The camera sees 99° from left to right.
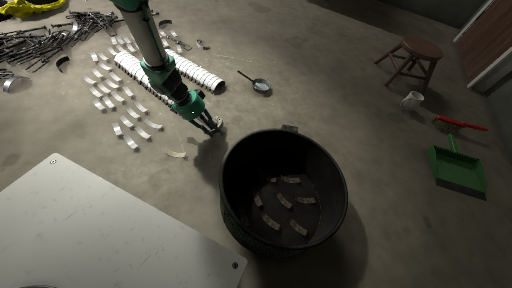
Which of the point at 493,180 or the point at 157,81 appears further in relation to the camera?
the point at 493,180

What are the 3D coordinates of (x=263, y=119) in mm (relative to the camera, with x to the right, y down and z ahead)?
(37, -122, 1095)

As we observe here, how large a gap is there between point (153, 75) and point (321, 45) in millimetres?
1399

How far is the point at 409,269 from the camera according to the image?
77.7cm

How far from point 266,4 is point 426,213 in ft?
6.324

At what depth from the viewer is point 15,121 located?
862mm

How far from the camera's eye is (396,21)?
2.226 meters

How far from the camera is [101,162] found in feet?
2.694

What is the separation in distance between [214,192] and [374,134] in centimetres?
88.5

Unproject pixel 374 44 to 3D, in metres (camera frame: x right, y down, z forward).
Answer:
(0.980, -0.823, 1.821)

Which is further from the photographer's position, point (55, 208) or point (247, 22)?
point (247, 22)

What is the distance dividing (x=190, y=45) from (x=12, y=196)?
3.902 feet

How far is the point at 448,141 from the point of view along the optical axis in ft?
4.050

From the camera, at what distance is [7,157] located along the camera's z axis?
2.540 ft

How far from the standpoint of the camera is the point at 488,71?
59.94 inches

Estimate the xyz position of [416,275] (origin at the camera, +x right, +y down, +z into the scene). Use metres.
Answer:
(0.561, 0.459, 0.769)

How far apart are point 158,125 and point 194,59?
1.757 ft

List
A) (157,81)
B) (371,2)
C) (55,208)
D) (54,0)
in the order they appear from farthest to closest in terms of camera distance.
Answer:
(371,2), (54,0), (157,81), (55,208)

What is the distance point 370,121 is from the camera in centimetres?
122.4

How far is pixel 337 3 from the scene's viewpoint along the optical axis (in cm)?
224.9

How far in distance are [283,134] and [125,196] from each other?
554 mm

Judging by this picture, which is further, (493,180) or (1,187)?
(493,180)

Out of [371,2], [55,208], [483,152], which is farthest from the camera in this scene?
[371,2]
